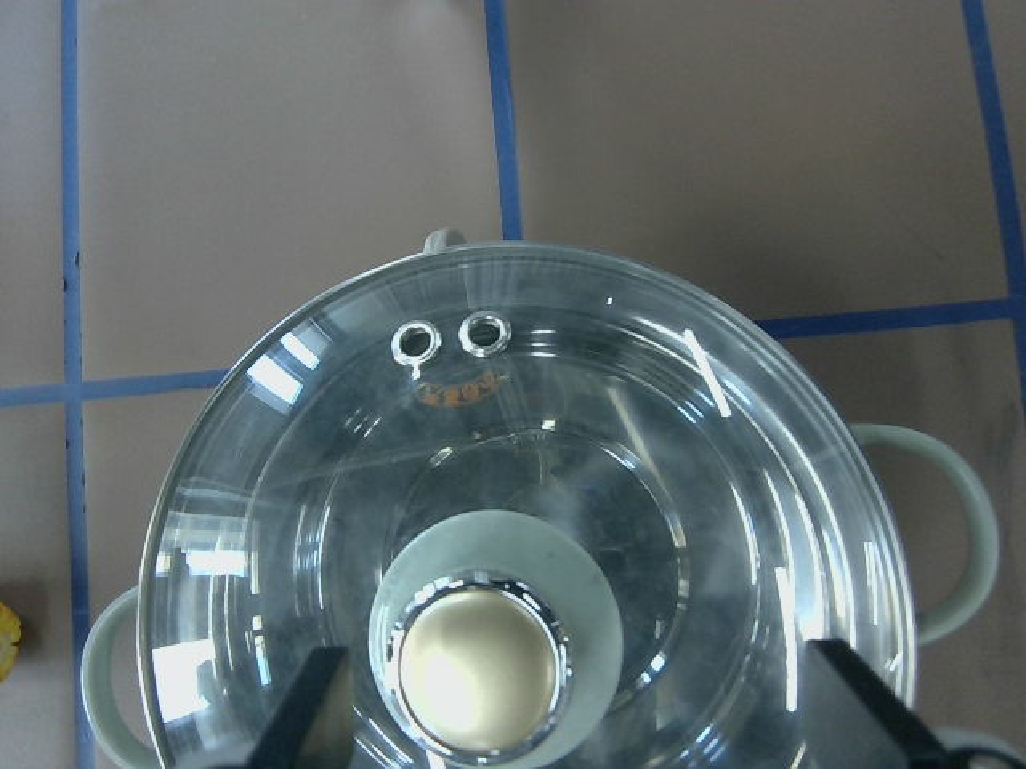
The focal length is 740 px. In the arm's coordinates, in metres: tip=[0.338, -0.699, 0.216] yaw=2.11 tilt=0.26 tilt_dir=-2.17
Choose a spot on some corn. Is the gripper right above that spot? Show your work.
Corn: pixel (8, 620)
Going straight down, the gripper lands at: (579, 626)
Gap right in the image ≈ -0.302 m
Gap up in the image ≈ -0.028 m
Image right, in the arm's axes = (cos(yaw), sin(yaw)) = (cos(2.11), sin(2.11)) = (-0.513, 0.858)
Image up, in the arm's axes = (-sin(yaw), cos(yaw)) = (-0.858, -0.513)
Move = gap right × image right + gap up × image up = -0.302 × (-0.513, 0.858) + (-0.028) × (-0.858, -0.513) = (0.179, -0.245) m
Goal = tip + move = (0.338, -0.699) + (0.179, -0.245) = (0.517, -0.944) m
Distance to move = √(0.179² + (-0.245)²) = 0.303 m
Lined up (within 0.02 m)? 0.303 ≥ 0.02, so no
